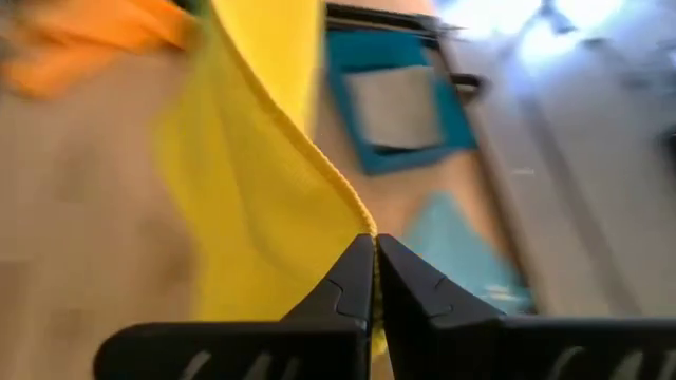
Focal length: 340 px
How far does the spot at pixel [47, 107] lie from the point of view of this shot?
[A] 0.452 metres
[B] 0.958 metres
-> A
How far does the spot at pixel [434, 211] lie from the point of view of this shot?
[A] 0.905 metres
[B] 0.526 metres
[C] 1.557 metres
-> B
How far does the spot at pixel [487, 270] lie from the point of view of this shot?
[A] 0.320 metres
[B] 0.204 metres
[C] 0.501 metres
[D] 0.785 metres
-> C
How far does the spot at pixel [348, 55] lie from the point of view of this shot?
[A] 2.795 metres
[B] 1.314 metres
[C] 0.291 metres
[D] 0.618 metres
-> D
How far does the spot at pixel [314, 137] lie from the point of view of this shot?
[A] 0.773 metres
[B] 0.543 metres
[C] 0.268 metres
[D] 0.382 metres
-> B
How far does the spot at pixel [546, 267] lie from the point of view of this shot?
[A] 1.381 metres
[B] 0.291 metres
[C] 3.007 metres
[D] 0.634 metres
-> A
